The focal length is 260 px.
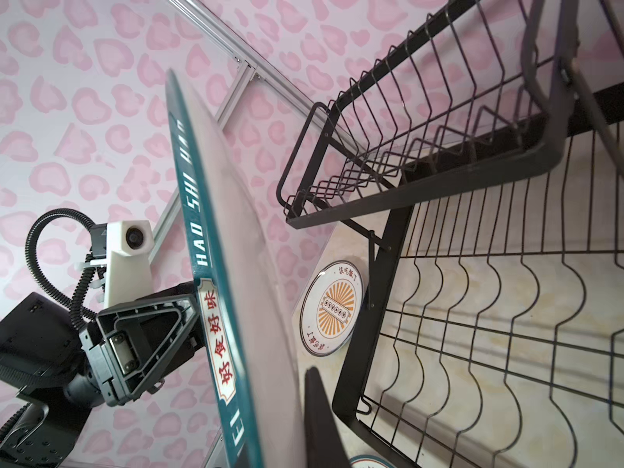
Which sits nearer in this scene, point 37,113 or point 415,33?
point 415,33

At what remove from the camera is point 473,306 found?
0.357 meters

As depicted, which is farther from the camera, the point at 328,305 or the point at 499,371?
the point at 328,305

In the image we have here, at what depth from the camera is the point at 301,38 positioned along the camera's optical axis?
536mm

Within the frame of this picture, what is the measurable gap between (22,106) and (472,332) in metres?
0.879

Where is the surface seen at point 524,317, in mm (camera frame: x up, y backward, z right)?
(-87, -316, 238)

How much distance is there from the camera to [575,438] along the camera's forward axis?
25.0 centimetres

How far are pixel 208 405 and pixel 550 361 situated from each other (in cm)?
77.2

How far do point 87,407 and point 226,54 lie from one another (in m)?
0.701

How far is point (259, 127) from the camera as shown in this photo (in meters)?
0.695

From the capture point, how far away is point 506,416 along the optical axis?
292mm

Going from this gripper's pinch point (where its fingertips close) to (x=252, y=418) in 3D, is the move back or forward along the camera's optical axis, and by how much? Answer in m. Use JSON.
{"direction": "back", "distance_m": 0.039}

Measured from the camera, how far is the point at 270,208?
74.1cm

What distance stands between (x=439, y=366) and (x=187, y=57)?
76.1 centimetres

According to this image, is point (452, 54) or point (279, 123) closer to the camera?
point (452, 54)

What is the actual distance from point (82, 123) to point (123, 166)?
109 mm

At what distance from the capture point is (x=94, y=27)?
1.697 feet

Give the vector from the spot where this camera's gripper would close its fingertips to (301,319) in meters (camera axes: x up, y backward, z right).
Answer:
(-0.142, -0.538, -0.020)

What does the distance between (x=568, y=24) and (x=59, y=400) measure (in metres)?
0.472

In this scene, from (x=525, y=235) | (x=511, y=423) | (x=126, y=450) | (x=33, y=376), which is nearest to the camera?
(x=33, y=376)

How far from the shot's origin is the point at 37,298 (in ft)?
0.715

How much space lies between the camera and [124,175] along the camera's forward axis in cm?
57.5

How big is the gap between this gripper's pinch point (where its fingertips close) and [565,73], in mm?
193

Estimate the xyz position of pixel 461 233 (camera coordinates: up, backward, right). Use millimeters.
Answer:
(2, -410, 220)

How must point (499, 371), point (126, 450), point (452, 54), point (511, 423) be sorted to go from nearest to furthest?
point (511, 423)
point (499, 371)
point (452, 54)
point (126, 450)

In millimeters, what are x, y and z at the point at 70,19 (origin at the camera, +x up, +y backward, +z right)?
(415, -499, -502)

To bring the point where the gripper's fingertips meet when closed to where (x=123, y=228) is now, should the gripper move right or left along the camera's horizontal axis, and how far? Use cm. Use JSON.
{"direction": "left", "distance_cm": 16.7}
